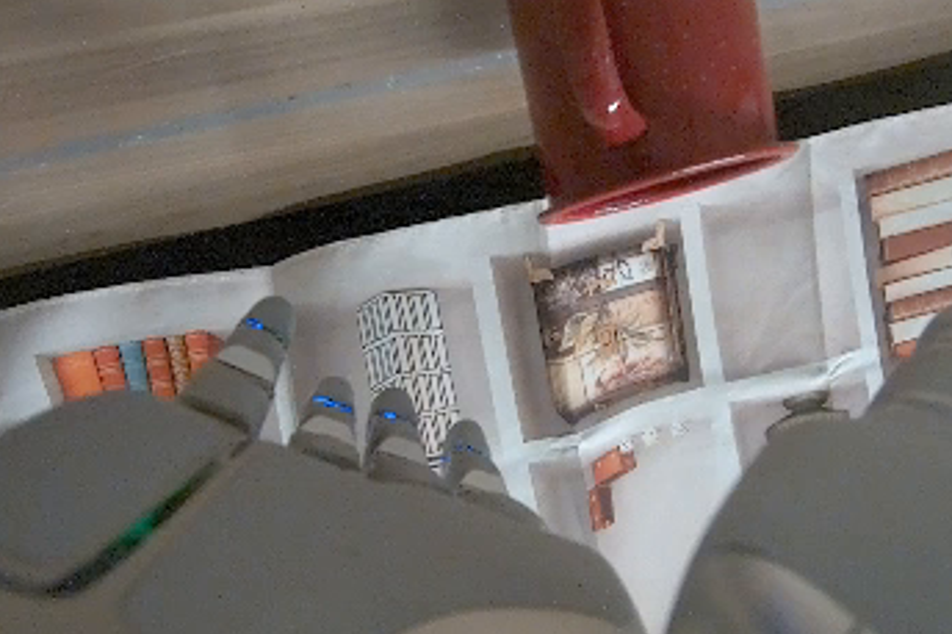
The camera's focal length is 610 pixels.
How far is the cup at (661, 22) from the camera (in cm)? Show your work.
Actual size ≈ 7.4 cm
Edge pixels: (518, 51), (755, 4)
Size in pixels = √((755 - 518)² + (51 - 4)²) = 242 px
Depth = focal length × actual size / size in pixels = 610 × 7.4 / 242 = 18.7 cm
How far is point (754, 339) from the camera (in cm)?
54.3
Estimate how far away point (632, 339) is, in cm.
52.8
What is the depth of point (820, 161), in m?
0.53
